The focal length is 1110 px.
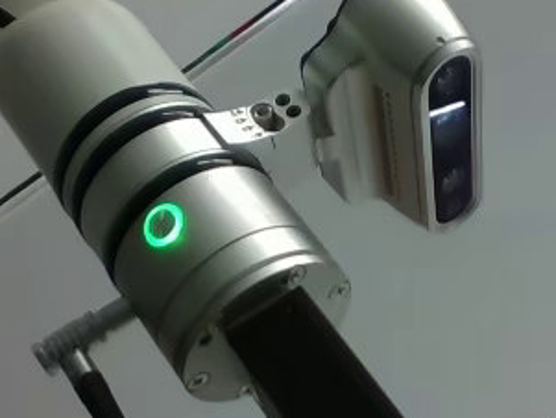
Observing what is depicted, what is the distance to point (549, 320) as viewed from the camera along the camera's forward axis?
33.03 inches

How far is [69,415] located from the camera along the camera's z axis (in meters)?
0.667

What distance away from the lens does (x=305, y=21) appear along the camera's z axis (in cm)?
73.2

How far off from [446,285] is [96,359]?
25.9cm

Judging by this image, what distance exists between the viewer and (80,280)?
66.9cm

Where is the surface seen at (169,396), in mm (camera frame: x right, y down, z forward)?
(-68, 117, 696)

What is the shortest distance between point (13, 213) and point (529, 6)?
1.265 feet

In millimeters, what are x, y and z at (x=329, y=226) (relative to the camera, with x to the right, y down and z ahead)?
(34, 12, 744)

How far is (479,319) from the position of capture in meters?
0.807

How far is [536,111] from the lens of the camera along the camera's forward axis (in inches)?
31.95

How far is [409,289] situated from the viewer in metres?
0.776

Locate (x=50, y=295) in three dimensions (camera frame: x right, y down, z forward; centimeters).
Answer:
(-13.2, 5.1, 66.0)

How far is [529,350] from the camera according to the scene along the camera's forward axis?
83.2cm

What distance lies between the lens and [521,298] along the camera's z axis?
0.824m

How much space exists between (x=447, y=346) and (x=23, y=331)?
30.6 cm

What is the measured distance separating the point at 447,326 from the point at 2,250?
320mm
